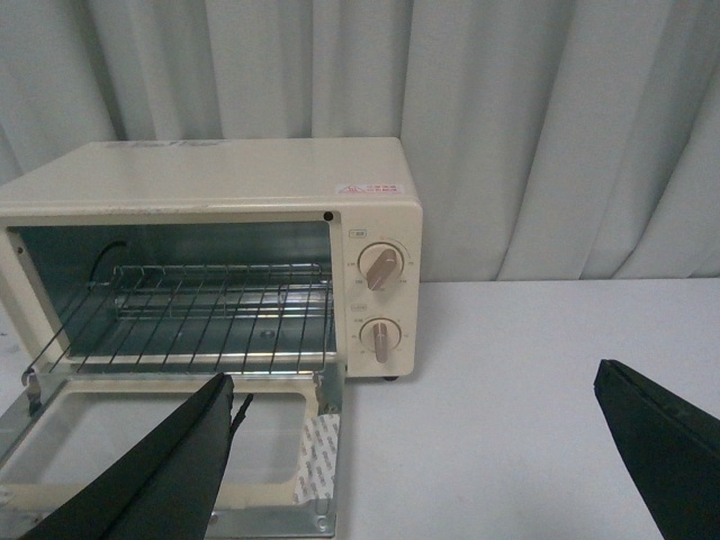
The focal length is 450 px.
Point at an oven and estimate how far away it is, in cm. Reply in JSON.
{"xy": [169, 264], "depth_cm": 51.2}
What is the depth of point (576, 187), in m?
0.498
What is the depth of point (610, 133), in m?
0.457
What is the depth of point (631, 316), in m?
0.534
